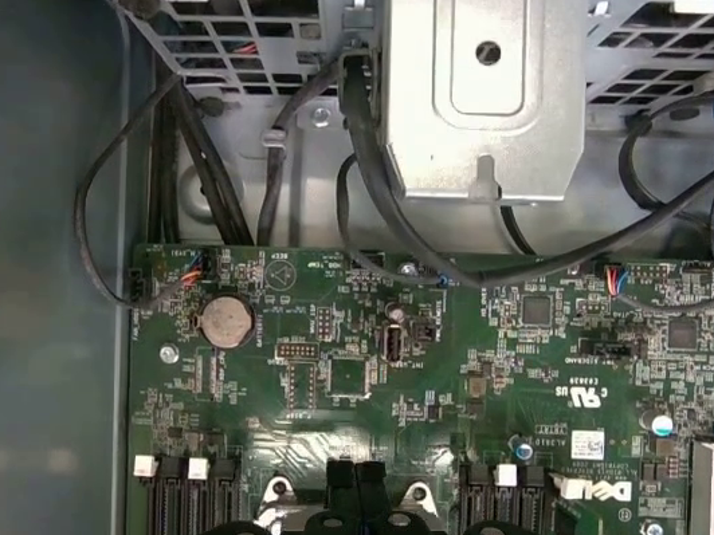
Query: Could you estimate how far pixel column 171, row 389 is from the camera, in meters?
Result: Pixel column 171, row 389 sits about 0.209 m away.
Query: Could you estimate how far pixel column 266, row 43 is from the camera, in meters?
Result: Pixel column 266, row 43 sits about 0.170 m away.
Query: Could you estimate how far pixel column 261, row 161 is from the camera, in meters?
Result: Pixel column 261, row 161 sits about 0.229 m away.
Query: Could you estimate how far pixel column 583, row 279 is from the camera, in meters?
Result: Pixel column 583, row 279 sits about 0.216 m away.
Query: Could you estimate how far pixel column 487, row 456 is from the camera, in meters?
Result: Pixel column 487, row 456 sits about 0.213 m away.
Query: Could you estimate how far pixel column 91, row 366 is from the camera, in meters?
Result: Pixel column 91, row 366 sits about 0.182 m away.
